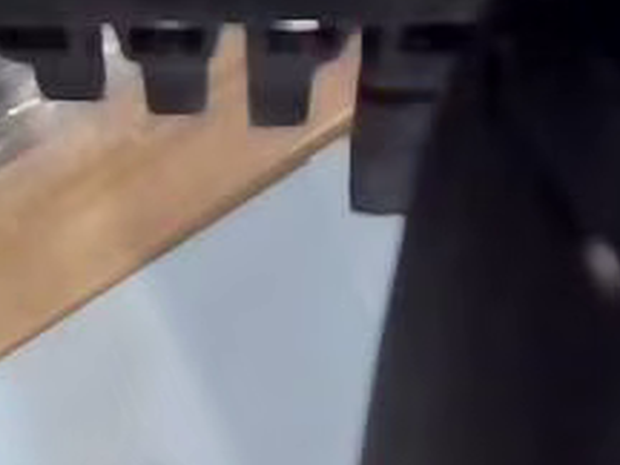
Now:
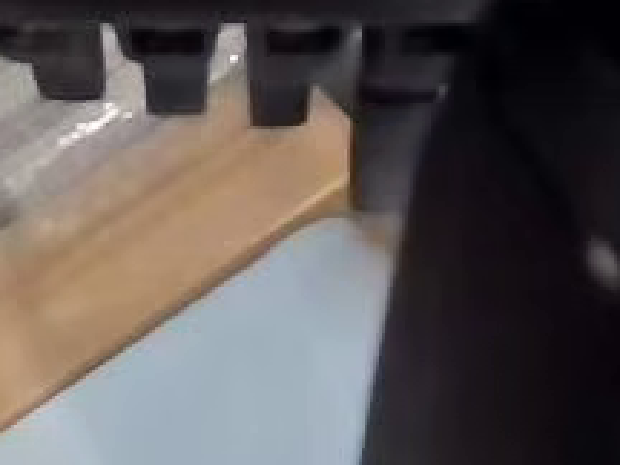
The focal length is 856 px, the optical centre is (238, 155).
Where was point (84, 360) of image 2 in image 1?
[121, 265]
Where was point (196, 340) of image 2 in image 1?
[231, 247]
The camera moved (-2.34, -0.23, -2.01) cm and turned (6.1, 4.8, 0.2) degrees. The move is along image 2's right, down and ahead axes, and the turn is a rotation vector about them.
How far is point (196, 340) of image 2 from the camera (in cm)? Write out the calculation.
Match in image 1: (231, 247)
Lens distortion: small
Corrected for the turn = (231, 247) rotated by (-6.1, -4.8, -0.2) degrees = (159, 341)
Shift in x = 159 - 196 = -37 px
Pixels from centre = 159 - 238 = -79 px
Depth = (focal length * move right - pixels from centre * move ahead) / shift = (856 * (-2.34) - (-79) * (-2.01)) / (-37) = (-2003.04 - 158.79) / (-37) = -2161.83 / (-37) = 58.4 cm
